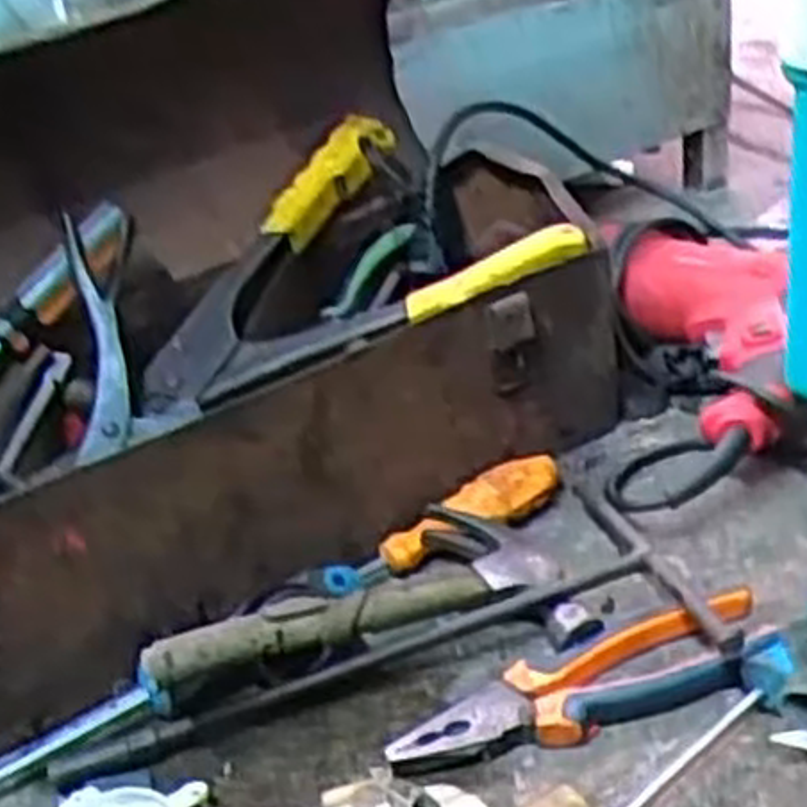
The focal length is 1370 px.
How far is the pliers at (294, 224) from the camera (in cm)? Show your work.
Edge pixels: (73, 460), (593, 243)
Actual span parallel to the image plane ≈ 29.8 cm
Span in pixels = √((593 − 73)² + (460 − 243)²) = 563 px
Distance = focal length × actual span / span in pixels = 1370 × 29.8 / 563 = 72.5 cm
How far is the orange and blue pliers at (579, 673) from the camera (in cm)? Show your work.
Edge pixels: (392, 741), (749, 614)
Actual span parallel to the image plane ≈ 17.6 cm
Span in pixels = √((749 − 392)² + (741 − 614)²) = 379 px
Distance = focal length × actual span / span in pixels = 1370 × 17.6 / 379 = 63.6 cm
